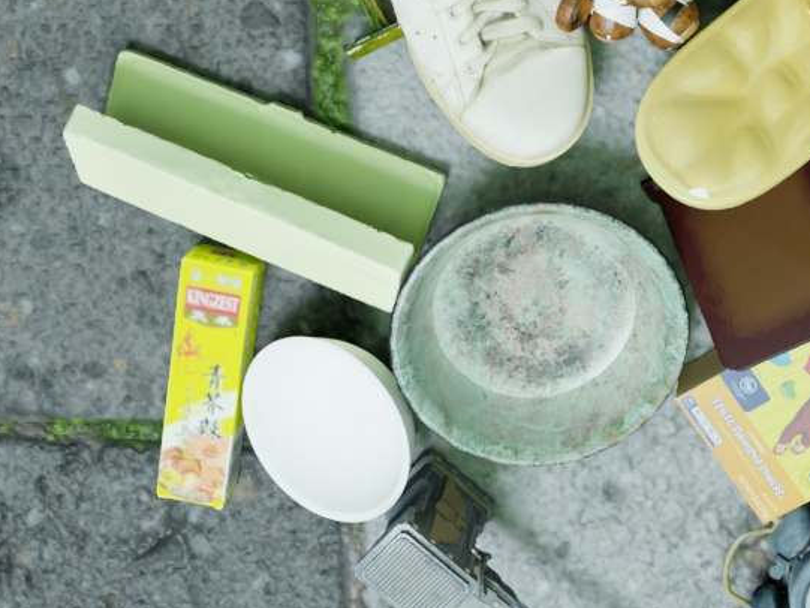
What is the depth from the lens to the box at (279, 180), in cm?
72.7
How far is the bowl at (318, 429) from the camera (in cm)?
76.2
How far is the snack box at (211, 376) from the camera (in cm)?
77.4
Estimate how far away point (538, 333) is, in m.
0.713
